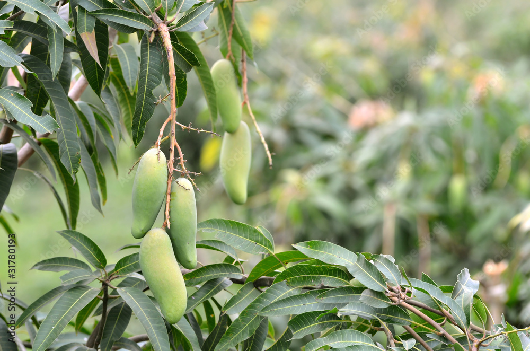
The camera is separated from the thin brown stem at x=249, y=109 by 1186 millimeters.
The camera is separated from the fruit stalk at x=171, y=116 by 910 millimeters.
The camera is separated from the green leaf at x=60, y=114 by 1019 millimeters.
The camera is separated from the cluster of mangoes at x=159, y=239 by 909 millimeters.
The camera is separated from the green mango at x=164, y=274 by 902 millimeters.
